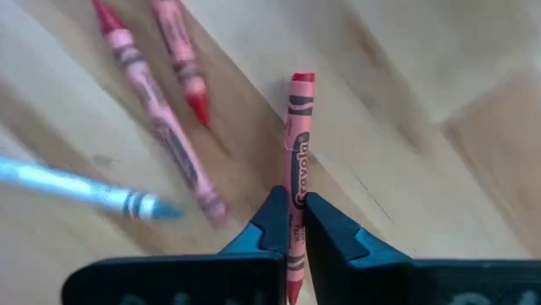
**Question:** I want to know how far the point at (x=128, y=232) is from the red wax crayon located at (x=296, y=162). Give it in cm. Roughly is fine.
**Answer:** 8

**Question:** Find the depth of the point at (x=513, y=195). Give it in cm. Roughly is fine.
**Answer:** 11

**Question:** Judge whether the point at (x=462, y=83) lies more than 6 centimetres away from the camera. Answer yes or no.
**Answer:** Yes.

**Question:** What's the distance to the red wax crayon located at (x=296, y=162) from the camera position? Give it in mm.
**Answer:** 100

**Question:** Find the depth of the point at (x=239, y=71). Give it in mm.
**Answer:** 105

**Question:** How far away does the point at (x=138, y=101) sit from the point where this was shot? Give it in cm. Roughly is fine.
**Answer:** 11

